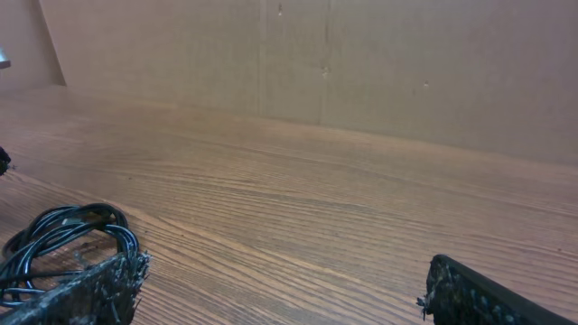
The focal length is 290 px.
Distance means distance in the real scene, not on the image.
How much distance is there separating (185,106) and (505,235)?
2.263 feet

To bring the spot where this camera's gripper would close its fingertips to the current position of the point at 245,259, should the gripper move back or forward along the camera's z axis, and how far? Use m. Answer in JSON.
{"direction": "forward", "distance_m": 0.222}

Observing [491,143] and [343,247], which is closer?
[343,247]

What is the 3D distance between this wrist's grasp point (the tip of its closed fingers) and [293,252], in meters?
0.241

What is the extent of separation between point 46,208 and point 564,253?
0.637 metres

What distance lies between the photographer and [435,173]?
0.474m

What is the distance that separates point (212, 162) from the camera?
19.78 inches

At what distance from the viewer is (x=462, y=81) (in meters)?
0.513

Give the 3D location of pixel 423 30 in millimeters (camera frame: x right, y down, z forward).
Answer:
(236, -226, 503)

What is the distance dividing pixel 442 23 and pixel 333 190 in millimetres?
342

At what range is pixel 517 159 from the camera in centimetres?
51.8

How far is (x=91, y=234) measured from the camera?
1.138 ft

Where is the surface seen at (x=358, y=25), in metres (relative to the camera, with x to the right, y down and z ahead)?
(0.133, -0.249, 0.537)

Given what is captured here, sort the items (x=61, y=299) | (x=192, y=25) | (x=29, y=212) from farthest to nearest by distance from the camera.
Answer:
(x=192, y=25)
(x=29, y=212)
(x=61, y=299)

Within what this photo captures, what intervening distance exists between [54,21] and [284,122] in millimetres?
733

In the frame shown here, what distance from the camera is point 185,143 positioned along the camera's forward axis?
565 mm

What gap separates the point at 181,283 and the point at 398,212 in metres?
0.277

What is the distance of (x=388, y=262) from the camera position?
31.6cm

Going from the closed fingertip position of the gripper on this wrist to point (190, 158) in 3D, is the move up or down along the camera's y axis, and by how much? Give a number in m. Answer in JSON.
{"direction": "up", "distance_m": 0.039}

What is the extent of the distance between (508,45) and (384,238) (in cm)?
38.9

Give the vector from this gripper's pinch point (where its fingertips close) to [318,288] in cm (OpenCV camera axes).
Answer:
(3.1, 9.0, 19.2)

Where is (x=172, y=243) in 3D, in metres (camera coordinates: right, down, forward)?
(-0.132, 0.095, 0.337)

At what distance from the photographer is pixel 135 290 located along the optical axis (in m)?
0.091

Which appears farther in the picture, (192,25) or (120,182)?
(192,25)

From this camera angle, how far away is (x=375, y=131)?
1.994 ft

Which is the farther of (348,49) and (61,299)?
(348,49)

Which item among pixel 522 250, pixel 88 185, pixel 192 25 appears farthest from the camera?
pixel 192 25
